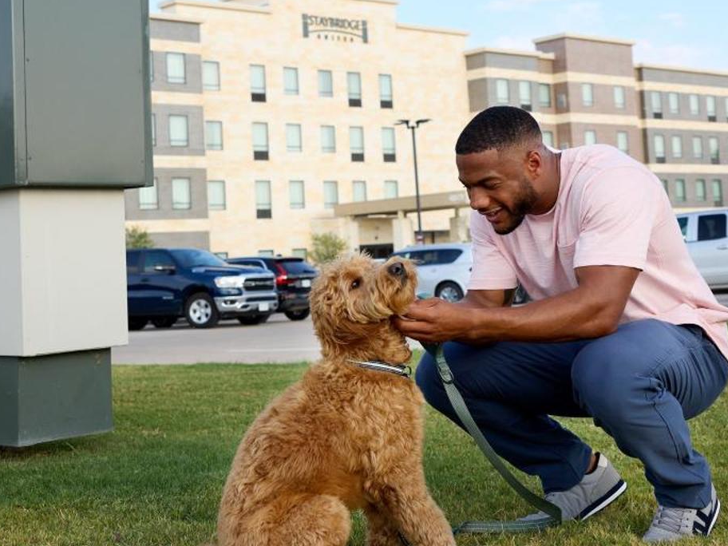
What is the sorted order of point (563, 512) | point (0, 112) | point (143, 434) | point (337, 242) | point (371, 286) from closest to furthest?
point (371, 286) < point (563, 512) < point (0, 112) < point (143, 434) < point (337, 242)

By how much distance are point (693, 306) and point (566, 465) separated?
77cm

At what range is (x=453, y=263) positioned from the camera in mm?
26428

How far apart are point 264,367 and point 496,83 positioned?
5801 cm

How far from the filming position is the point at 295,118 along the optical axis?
61.5 m

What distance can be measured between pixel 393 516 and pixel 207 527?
3.67ft

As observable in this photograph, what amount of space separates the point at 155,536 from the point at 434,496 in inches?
48.6

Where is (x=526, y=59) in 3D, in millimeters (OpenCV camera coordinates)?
(9764, -12895, 71349)

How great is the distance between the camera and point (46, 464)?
6.39 meters

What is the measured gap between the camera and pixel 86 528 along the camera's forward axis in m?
4.70

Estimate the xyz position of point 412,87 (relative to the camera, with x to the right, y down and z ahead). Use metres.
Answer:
(2.68, -10.41, 66.02)

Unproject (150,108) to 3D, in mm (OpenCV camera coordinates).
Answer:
(-1234, -948, 6740)

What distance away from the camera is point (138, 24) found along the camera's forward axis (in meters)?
6.90

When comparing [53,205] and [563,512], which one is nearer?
[563,512]

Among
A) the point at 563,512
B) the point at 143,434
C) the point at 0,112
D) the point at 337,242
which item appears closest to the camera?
the point at 563,512

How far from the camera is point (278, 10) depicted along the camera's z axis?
60366mm

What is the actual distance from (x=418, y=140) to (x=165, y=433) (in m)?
59.2

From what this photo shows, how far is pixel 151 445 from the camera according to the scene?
7061mm

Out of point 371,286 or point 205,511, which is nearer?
point 371,286

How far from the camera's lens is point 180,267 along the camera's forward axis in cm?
2628

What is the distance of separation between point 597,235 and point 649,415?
0.61m

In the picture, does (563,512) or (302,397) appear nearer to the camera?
(302,397)

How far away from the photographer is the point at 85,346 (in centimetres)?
669
